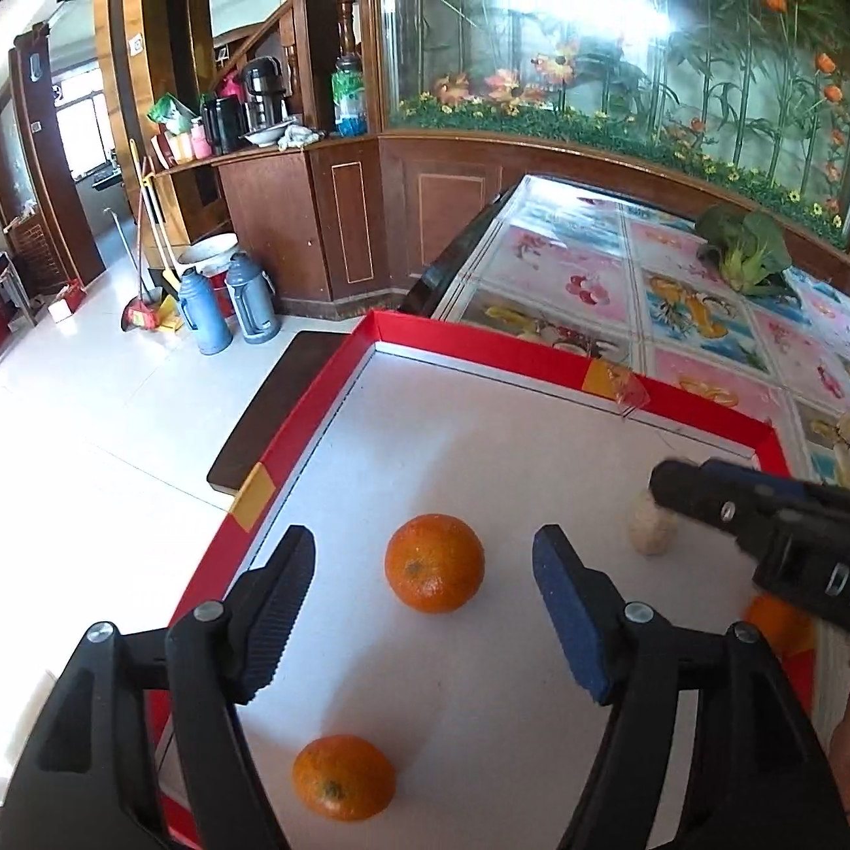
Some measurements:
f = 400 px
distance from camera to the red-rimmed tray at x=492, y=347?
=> 21.0 cm
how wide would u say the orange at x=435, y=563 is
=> 3.4 cm
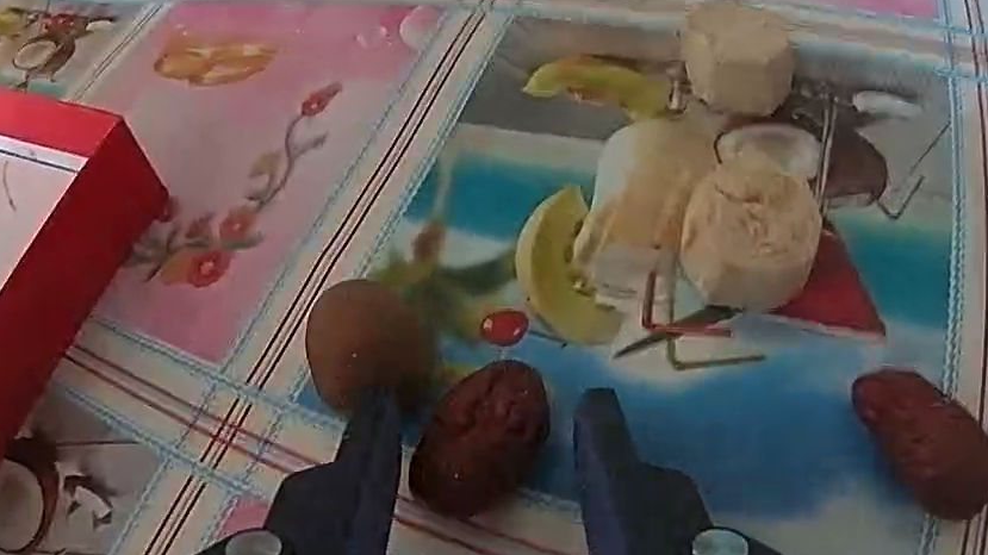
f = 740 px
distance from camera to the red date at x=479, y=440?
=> 11.6 cm
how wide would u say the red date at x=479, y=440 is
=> 1.9 cm
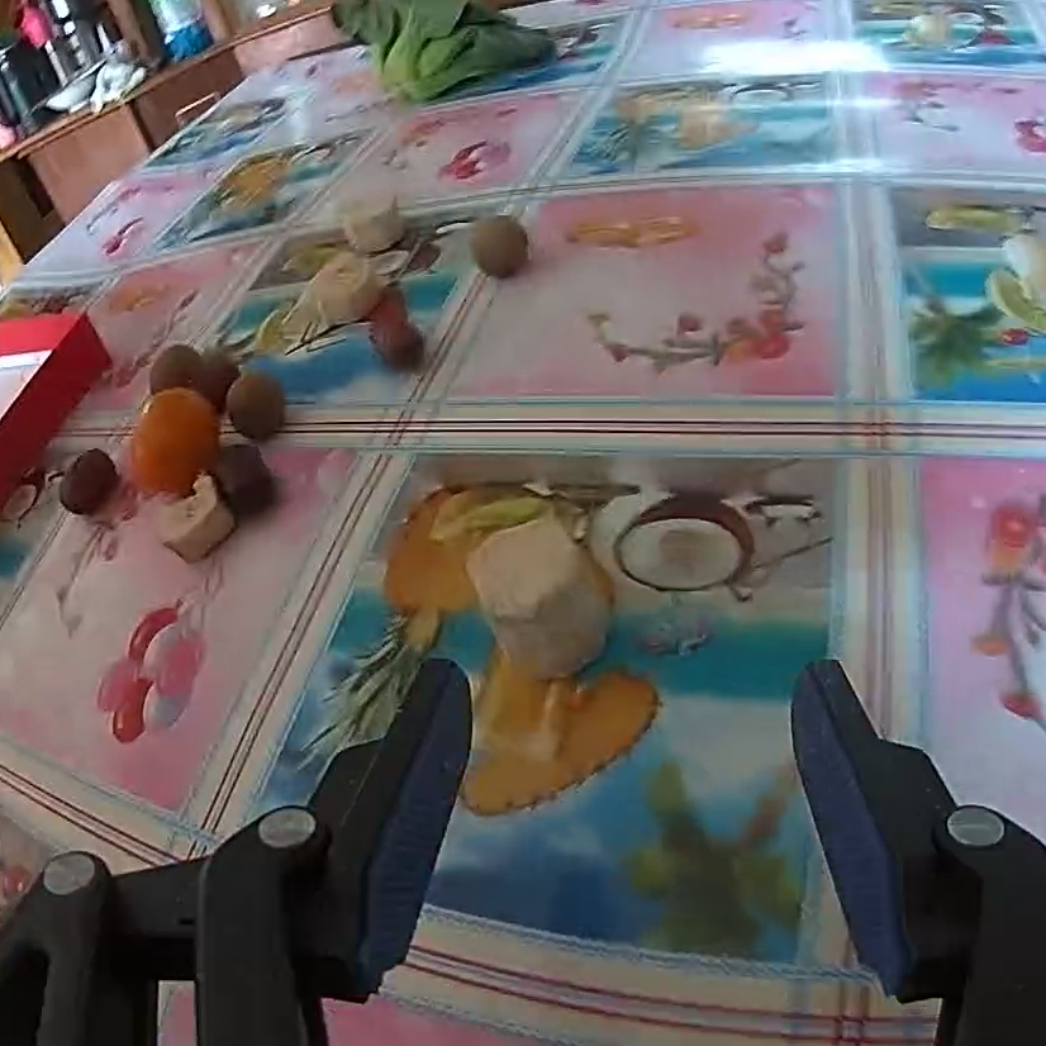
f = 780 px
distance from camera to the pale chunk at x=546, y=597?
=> 15.2 cm
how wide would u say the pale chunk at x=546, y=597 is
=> 2.7 cm
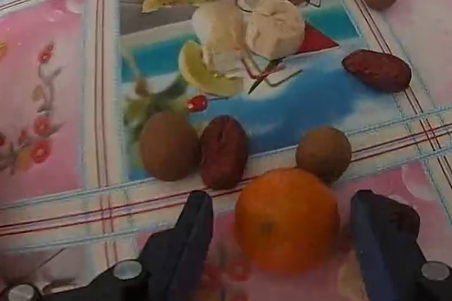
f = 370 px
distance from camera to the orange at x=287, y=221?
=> 10.6 cm
